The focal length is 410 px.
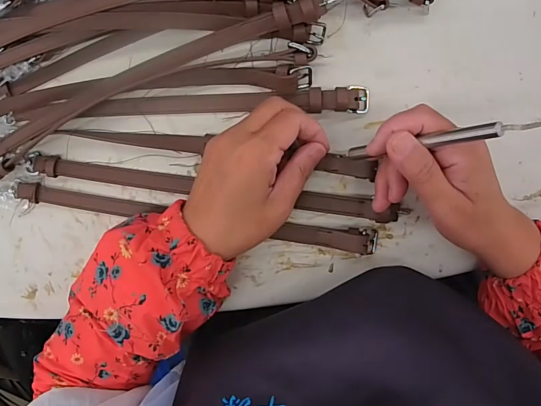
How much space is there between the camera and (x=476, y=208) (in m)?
0.24

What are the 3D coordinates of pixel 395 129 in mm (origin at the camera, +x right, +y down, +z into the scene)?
(79, -45, 248)

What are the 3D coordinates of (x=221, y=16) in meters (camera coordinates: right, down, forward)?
(-0.039, -0.146, 0.299)

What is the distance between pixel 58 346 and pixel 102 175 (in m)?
0.16

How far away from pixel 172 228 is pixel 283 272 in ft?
0.35

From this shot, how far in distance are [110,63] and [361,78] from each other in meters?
0.22

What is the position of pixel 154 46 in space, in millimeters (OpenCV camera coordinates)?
(-100, -132, 324)

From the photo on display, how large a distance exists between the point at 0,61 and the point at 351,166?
337 mm

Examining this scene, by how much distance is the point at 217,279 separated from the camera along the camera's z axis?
0.962 ft

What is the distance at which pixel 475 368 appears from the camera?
8.82 inches

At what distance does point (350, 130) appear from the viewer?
0.32 metres

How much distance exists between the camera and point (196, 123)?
33.4 centimetres

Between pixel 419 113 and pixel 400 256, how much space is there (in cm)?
13.5

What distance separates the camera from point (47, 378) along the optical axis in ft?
0.95

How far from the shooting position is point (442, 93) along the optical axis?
31.2cm

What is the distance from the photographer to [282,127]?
27.3 centimetres

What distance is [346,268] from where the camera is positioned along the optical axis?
339mm

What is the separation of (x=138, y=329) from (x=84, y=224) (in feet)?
0.43
